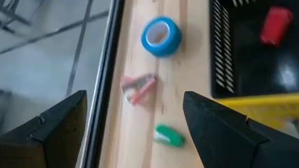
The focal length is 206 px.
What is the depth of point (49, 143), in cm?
6.3
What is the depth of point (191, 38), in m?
0.310
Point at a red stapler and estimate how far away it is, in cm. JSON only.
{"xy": [277, 24], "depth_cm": 22.2}
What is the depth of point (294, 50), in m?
0.221
